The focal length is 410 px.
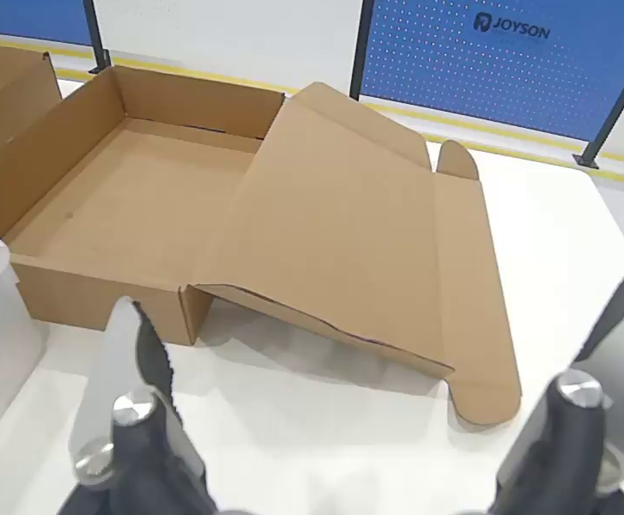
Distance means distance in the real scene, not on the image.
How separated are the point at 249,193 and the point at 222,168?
0.155 meters

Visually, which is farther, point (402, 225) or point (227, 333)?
point (402, 225)

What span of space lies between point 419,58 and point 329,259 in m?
2.268

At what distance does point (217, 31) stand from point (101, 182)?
2.236 meters

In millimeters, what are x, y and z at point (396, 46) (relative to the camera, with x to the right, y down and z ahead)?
(461, -1134, 2208)

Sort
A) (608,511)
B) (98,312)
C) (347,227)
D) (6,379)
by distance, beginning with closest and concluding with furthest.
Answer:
1. (608,511)
2. (6,379)
3. (98,312)
4. (347,227)

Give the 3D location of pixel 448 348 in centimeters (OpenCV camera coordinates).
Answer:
(11.5, 7.6, 33.0)

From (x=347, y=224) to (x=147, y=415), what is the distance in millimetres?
302

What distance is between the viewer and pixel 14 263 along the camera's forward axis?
0.297m

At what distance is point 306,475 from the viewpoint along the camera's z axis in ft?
0.849

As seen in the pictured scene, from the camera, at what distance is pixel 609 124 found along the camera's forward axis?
2.194 m

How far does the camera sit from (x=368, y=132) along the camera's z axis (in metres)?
0.504

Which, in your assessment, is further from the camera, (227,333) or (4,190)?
(4,190)

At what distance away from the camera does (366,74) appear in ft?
7.692

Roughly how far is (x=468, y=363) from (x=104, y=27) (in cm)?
285.2

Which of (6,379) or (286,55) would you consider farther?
(286,55)

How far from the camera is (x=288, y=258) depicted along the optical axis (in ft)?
1.026

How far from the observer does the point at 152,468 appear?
0.238 ft

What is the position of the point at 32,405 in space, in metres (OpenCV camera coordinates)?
(-0.188, 0.099, 0.284)

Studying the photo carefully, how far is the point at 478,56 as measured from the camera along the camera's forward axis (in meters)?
2.150

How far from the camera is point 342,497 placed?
25.0cm

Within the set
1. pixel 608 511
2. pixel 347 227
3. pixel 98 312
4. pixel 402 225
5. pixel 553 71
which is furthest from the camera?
pixel 553 71

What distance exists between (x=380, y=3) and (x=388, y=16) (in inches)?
2.94
